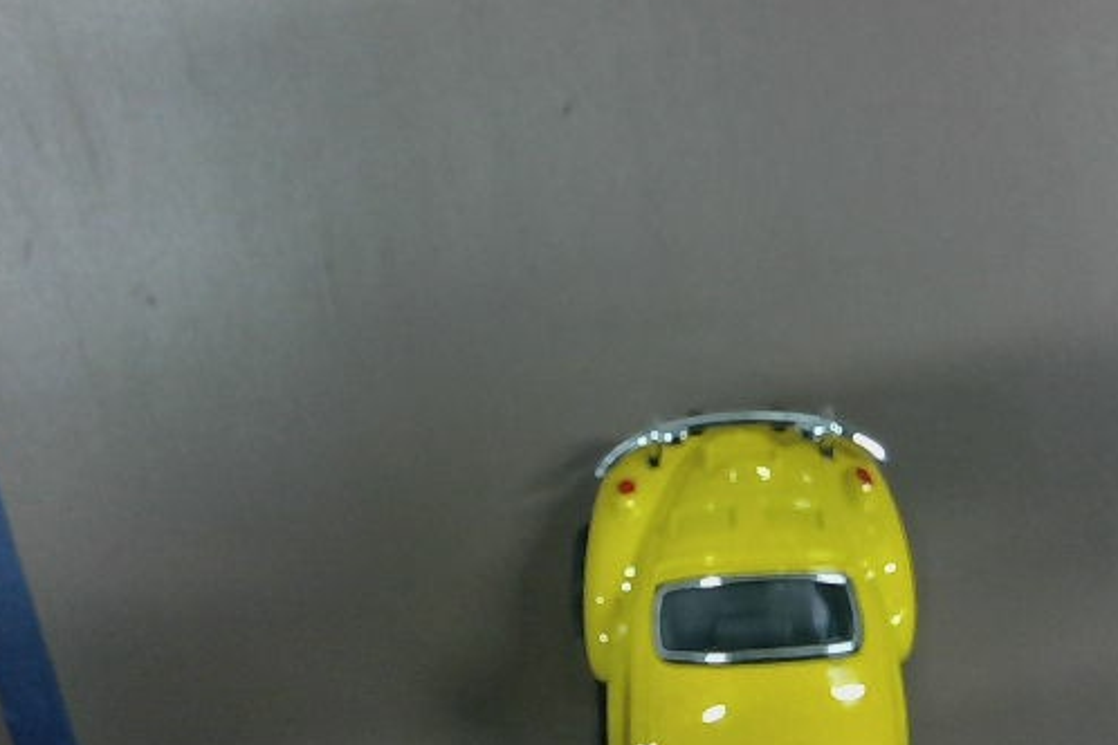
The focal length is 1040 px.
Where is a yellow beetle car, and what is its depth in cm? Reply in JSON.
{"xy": [748, 595], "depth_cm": 13.6}
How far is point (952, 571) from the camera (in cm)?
16.4
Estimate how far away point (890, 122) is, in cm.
15.3
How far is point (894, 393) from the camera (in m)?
0.159
